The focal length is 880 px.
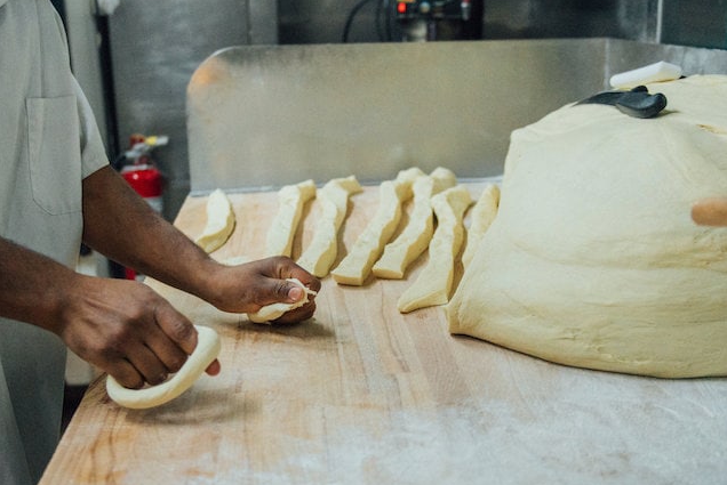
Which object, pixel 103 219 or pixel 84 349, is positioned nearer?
pixel 84 349

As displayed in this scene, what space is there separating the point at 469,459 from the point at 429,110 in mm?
1688

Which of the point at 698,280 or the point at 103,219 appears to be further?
the point at 103,219

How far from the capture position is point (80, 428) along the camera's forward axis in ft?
3.35

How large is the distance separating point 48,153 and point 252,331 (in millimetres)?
421

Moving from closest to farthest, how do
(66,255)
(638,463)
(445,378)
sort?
(638,463) → (445,378) → (66,255)

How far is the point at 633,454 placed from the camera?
3.10 feet

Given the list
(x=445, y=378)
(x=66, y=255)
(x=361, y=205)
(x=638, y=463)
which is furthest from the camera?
(x=361, y=205)

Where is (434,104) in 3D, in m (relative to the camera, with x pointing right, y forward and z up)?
(0.20, 2.51, 0.39)

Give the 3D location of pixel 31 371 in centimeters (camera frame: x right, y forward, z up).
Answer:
(-52, 138, -20)

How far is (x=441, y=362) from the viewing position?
1.22 metres

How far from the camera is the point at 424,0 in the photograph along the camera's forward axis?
3.06 meters

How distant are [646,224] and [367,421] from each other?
482 millimetres

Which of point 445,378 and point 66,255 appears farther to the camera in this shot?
point 66,255

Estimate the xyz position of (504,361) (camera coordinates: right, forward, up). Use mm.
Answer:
(197, 1224, -166)

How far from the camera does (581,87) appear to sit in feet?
8.27

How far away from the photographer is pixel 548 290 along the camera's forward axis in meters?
1.23

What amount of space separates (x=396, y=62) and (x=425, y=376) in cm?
148

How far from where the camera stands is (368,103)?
8.17ft

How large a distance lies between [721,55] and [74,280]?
144cm

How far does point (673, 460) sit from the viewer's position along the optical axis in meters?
0.93

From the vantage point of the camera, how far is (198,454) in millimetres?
951

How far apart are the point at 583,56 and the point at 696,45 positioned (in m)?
0.48
